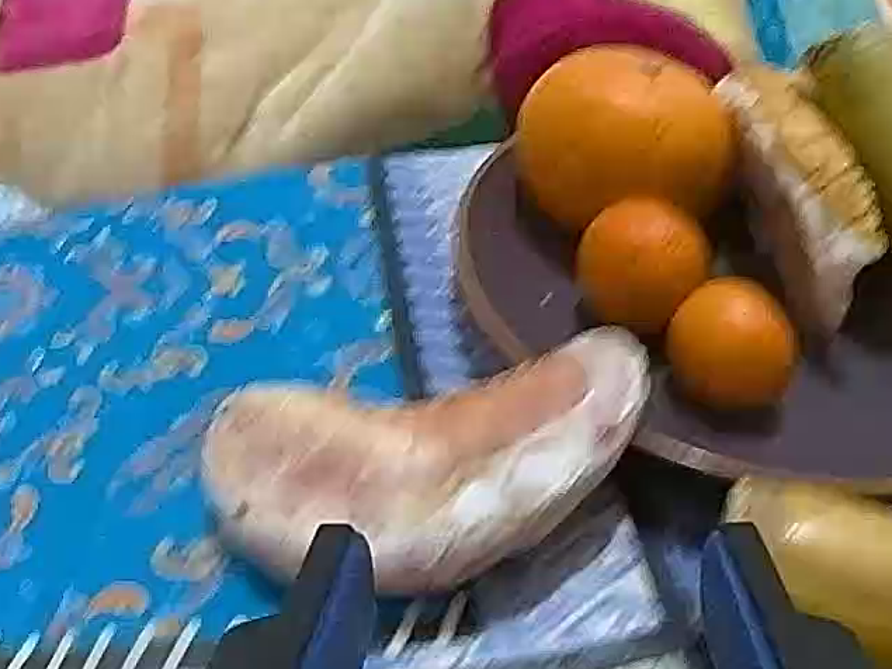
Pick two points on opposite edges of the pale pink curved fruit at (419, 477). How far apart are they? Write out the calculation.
Actual span: about 9.1 cm
Endpoints: (214, 509), (623, 447)
Span in the image = sqrt((623 - 214)^2 + (509 - 447)^2) = 414 px
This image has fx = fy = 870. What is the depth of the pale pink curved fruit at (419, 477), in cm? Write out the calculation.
Depth = focal length * actual span / span in the image = 870 * 9.1 / 414 = 19.1 cm
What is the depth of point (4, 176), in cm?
42.8
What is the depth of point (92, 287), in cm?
24.7
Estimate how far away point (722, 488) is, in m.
0.212
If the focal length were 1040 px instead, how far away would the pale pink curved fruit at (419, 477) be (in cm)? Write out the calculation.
Depth = focal length * actual span / span in the image = 1040 * 9.1 / 414 = 22.9 cm
